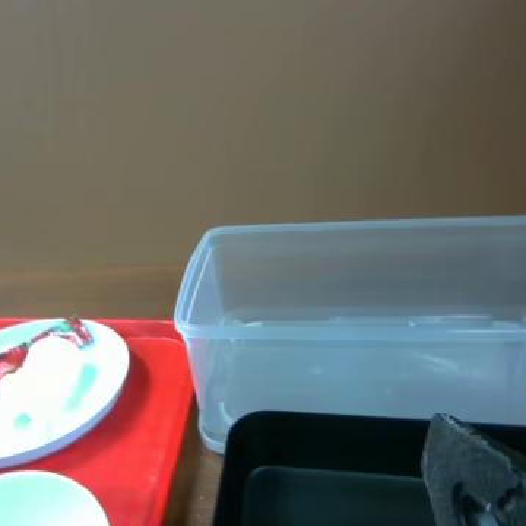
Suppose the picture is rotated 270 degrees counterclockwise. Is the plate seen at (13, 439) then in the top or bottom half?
Top.
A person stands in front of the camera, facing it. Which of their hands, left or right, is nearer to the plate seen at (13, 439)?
Right.
